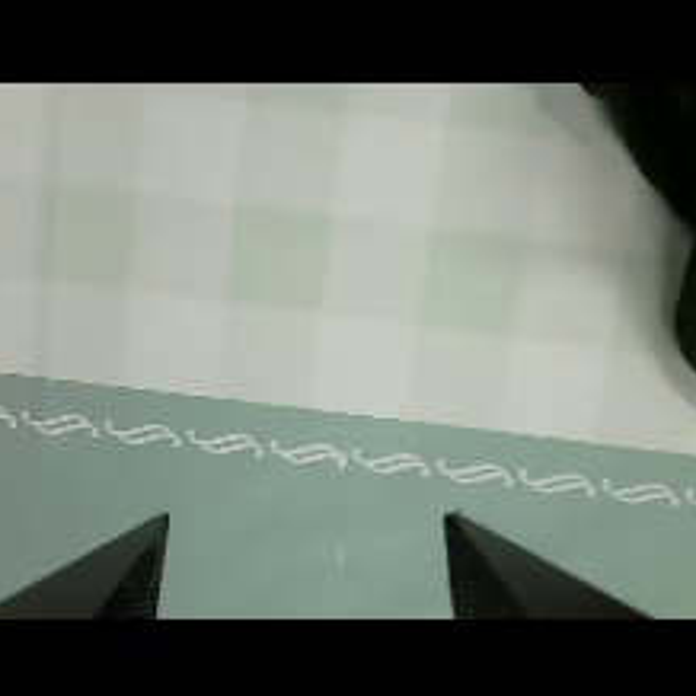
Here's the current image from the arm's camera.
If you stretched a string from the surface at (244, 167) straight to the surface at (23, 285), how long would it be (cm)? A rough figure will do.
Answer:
10 centimeters.
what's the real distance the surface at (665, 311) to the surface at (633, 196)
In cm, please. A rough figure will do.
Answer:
5 centimeters.
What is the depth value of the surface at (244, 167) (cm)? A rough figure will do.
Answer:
30 centimeters.
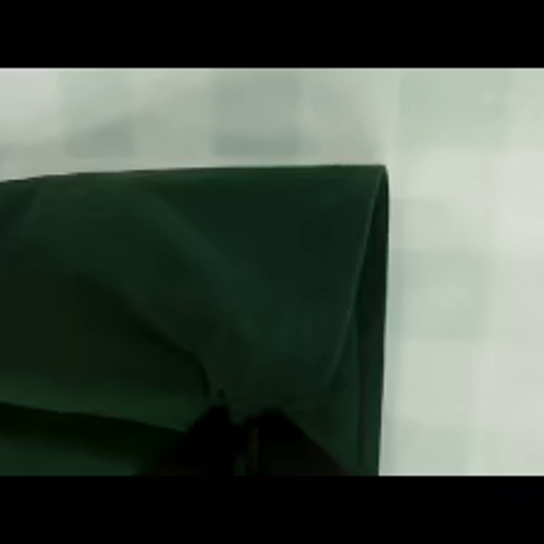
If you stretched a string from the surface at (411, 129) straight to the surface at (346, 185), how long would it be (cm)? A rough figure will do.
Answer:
3 centimeters.
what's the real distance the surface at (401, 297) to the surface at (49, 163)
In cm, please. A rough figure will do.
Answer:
19 centimeters.
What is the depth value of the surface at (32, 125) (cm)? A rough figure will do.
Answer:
28 centimeters.
